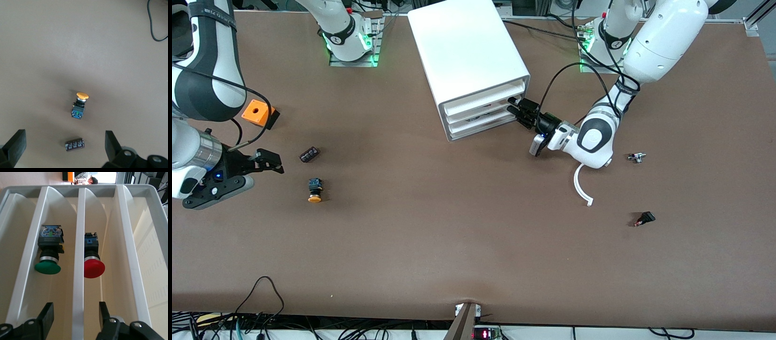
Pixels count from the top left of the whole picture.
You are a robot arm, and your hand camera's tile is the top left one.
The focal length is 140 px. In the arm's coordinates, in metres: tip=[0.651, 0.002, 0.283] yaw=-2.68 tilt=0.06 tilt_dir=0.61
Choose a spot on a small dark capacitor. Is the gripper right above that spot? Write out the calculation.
Small dark capacitor: pixel (75, 144)
Where the gripper would land: (76, 92)
Offset right in the image ≈ -0.005 m
Offset up in the image ≈ -0.175 m
Image right, in the arm's axes = (cos(yaw), sin(yaw)) = (cos(-2.68), sin(-2.68)) = (-0.895, -0.445)
Image up, in the arm's axes = (-sin(yaw), cos(yaw)) = (0.445, -0.895)
Move = offset right × image right + offset up × image up = -0.005 × (-0.895, -0.445) + (-0.175) × (0.445, -0.895) = (-0.073, 0.159) m
New position = tip + move = (0.651, 0.002) + (-0.073, 0.159) = (0.578, 0.161) m
Length of the move = √((-0.073)² + 0.159²) = 0.175 m
Lined up (within 0.02 m)? 0.175 ≥ 0.02, so no
